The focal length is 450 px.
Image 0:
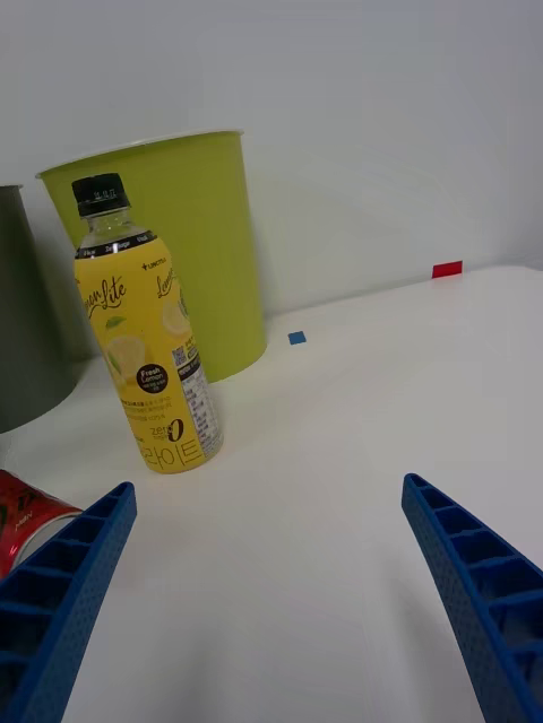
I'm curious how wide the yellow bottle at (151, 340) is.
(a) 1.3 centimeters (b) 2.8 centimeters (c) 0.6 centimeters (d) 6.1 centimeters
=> (d) 6.1 centimeters
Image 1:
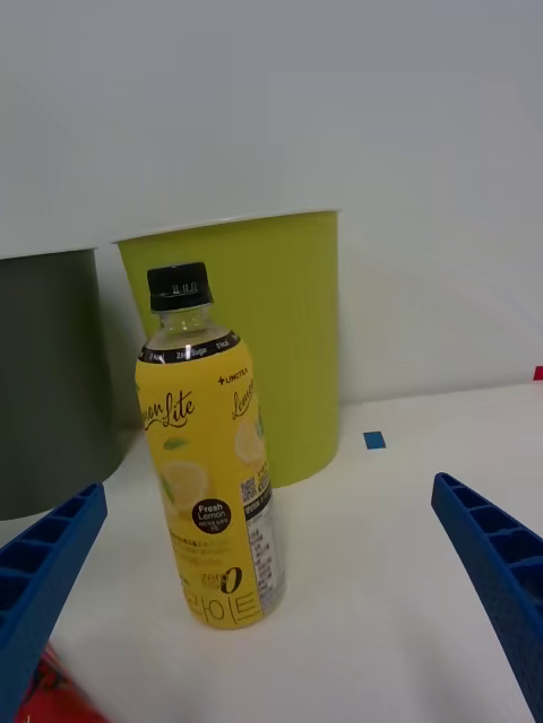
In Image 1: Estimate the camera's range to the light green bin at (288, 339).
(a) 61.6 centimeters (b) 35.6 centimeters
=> (b) 35.6 centimeters
